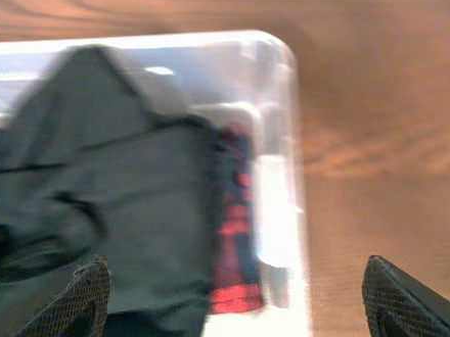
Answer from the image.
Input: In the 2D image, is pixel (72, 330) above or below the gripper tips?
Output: below
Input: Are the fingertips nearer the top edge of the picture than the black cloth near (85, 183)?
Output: no
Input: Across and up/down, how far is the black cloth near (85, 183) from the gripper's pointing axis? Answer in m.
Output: 0.117 to the left; 0.051 down
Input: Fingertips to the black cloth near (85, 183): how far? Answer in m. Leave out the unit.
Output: 0.198
